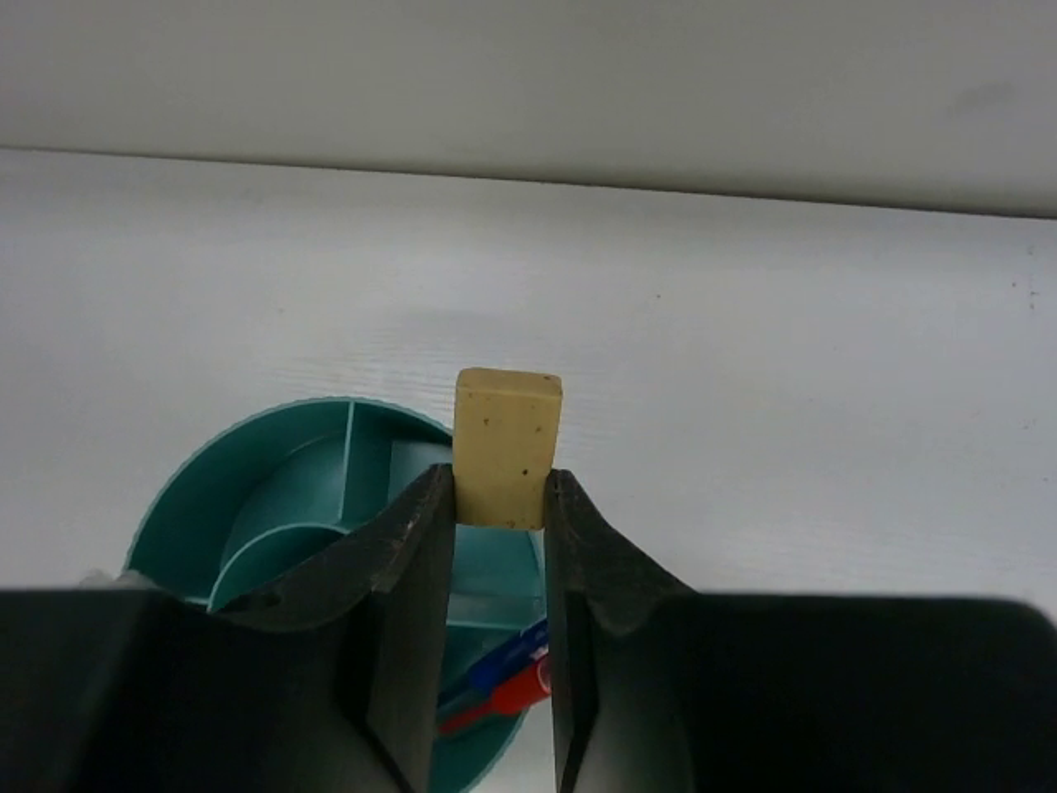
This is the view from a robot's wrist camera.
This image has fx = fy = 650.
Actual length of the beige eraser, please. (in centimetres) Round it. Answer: approximately 3 cm
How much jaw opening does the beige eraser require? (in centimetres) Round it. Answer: approximately 2 cm
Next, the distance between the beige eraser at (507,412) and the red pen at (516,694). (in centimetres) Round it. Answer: approximately 11 cm
